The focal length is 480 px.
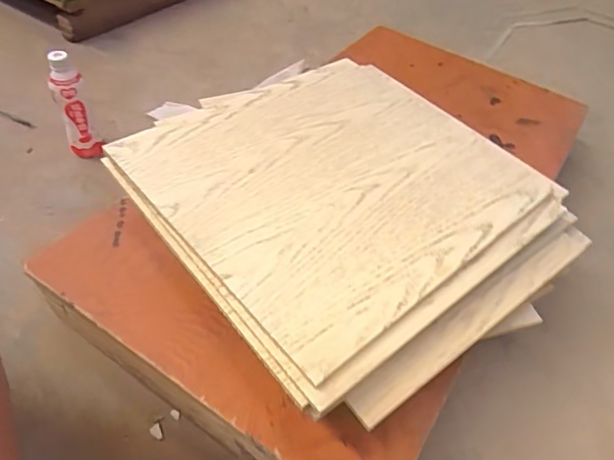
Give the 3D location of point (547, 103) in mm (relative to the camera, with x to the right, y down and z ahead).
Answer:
(514, -271, 991)

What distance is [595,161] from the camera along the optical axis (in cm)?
101.5

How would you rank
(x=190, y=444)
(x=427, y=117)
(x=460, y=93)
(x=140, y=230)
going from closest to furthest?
(x=190, y=444) < (x=140, y=230) < (x=427, y=117) < (x=460, y=93)

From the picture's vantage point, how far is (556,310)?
756mm

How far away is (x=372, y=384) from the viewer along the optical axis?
0.511m

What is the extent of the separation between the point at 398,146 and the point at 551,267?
27.8 centimetres

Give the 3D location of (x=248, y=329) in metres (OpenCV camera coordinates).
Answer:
(-0.062, 0.107, 0.519)

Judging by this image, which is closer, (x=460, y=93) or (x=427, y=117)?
(x=427, y=117)

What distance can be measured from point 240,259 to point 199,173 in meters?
0.154

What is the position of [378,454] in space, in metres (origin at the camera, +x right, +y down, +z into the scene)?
(0.078, 0.243, 0.513)

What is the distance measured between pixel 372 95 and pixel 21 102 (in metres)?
0.738

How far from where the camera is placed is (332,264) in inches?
22.29

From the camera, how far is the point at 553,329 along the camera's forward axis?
2.424 feet

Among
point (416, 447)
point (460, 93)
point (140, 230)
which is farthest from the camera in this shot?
point (460, 93)

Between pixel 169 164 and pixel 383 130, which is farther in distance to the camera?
pixel 383 130

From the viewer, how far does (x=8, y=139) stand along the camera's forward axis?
99.5 centimetres

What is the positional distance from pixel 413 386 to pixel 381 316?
8.2 cm

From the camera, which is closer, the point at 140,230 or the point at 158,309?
the point at 158,309

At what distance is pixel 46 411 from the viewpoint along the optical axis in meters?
0.641

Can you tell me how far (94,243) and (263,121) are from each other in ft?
0.983

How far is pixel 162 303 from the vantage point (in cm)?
63.9

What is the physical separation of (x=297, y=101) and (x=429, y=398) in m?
0.489

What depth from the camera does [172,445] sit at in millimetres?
622
